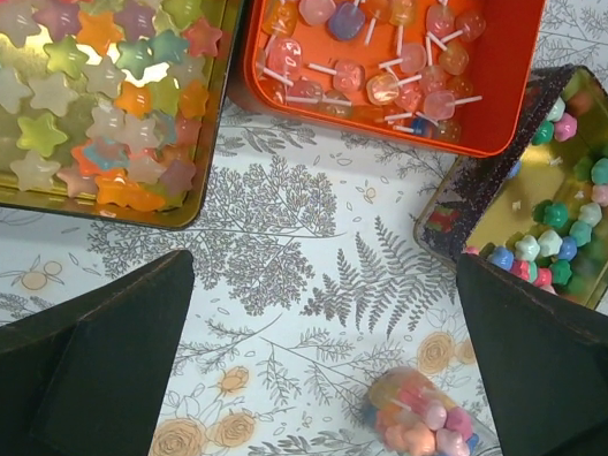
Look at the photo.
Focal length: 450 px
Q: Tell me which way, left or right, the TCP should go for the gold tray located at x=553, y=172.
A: Right.
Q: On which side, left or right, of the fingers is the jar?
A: Right.
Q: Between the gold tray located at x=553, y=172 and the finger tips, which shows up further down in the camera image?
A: The finger tips.
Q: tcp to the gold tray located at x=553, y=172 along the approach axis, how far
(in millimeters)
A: 200 mm.
